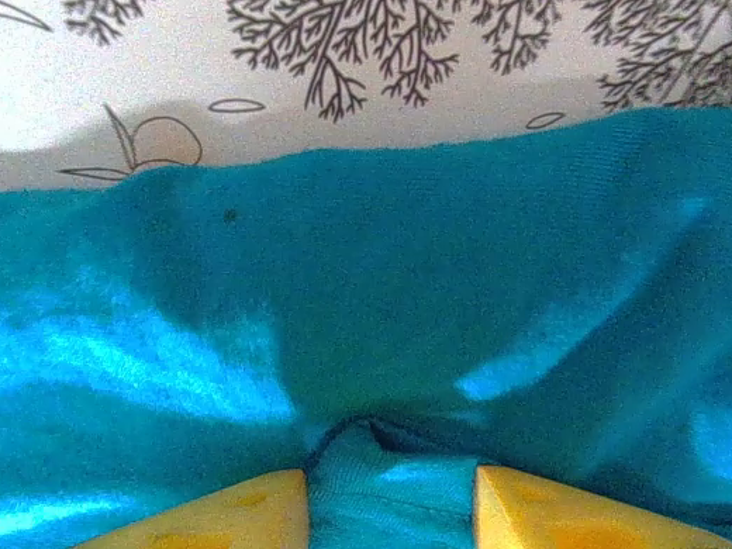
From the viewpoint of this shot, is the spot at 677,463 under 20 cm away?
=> Yep.
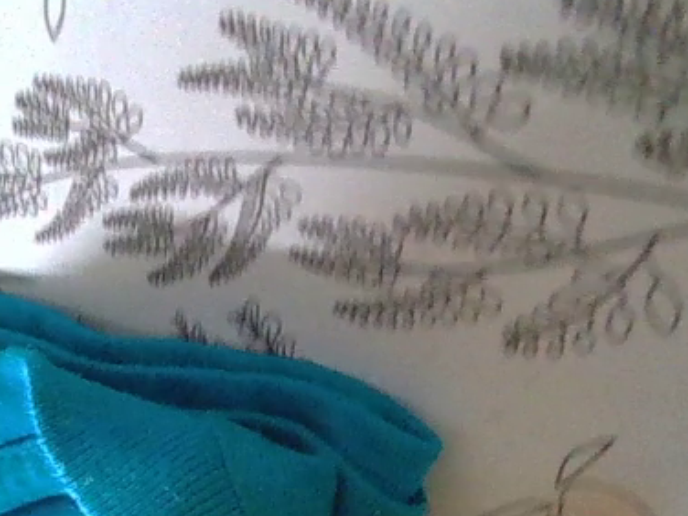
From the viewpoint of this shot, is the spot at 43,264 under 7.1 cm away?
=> Nope.
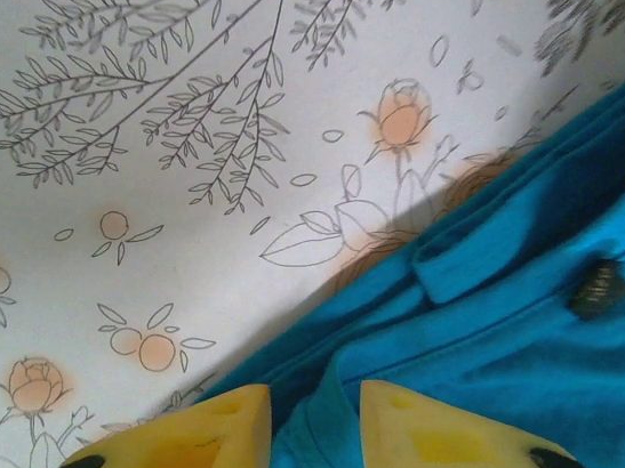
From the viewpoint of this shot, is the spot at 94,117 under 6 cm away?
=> Nope.
